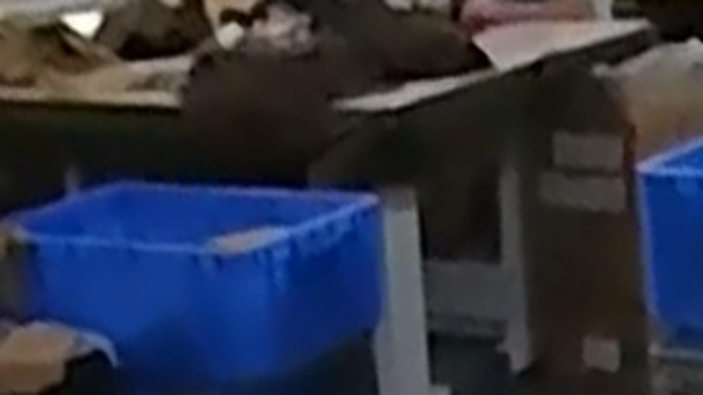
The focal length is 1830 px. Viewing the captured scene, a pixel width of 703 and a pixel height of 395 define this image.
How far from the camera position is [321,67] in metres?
2.894

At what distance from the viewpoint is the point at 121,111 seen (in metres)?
2.869

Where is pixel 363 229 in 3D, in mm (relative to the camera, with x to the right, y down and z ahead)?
(15, 41, 2339)

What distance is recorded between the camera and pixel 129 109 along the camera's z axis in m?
2.867

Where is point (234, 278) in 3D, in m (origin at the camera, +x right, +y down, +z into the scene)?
(-0.144, 0.100, 2.304)

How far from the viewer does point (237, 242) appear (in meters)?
2.302

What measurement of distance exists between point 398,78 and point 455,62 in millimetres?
92

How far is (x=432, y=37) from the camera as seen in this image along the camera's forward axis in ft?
9.282

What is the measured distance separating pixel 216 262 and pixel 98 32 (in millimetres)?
767

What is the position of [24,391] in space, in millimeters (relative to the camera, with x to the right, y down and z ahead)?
(-381, 227, 2199)

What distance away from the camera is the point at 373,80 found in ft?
9.132

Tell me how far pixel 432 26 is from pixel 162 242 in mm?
711

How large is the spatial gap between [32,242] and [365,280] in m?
0.424

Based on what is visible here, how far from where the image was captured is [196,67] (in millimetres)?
2848

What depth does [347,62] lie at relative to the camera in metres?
2.857

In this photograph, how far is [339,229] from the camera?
228.9cm
